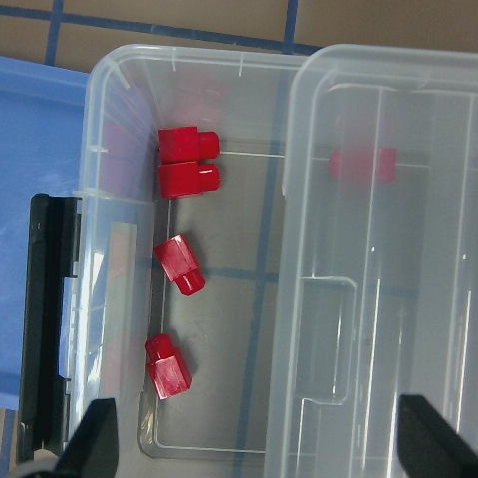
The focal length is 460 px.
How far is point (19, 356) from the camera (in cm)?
46.7
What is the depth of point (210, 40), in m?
0.469
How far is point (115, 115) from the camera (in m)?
0.322
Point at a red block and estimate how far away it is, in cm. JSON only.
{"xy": [168, 370], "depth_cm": 43.7}
